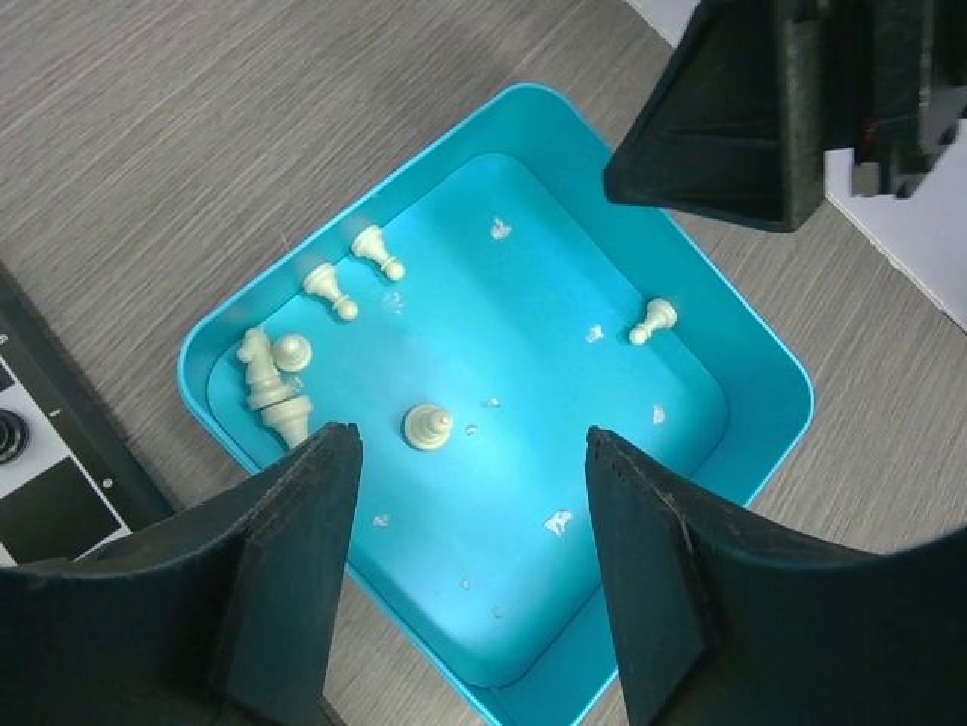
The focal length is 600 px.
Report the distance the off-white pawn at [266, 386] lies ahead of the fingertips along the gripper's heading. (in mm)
58 mm

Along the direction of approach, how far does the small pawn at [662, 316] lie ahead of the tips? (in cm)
11.6 cm

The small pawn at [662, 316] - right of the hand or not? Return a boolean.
true

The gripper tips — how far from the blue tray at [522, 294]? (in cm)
14.1 cm

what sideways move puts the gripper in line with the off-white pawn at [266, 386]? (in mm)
left 80 mm

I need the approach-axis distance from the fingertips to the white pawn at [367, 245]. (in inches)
4.7 in

